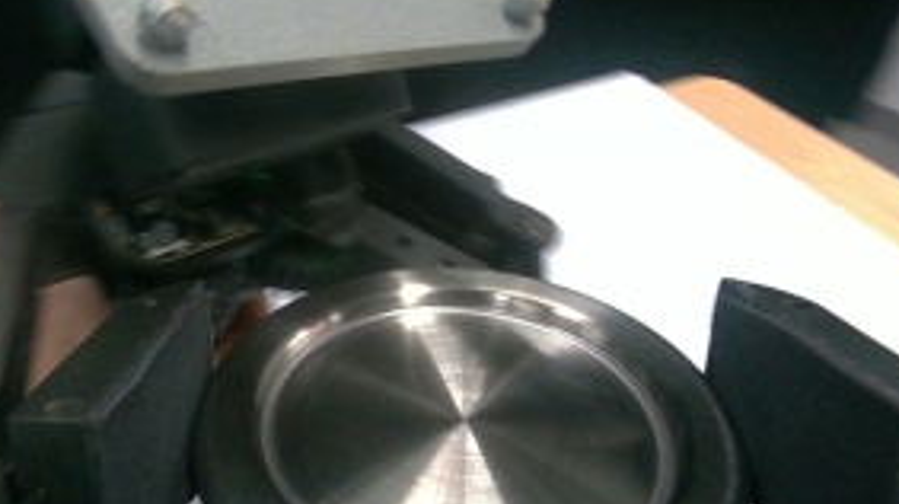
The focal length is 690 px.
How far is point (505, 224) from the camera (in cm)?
15.2
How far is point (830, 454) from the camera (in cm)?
7.5
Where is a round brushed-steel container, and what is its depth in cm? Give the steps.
Pixel: (470, 483)
Edge pixels: (196, 468), (741, 468)
Size in pixels = 741 - 196 = 545 px
True size ≈ 6.3 cm
Distance = focal length · true size / size in pixels = 690 · 6.3 / 545 = 8.0 cm
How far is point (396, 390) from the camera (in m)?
0.087
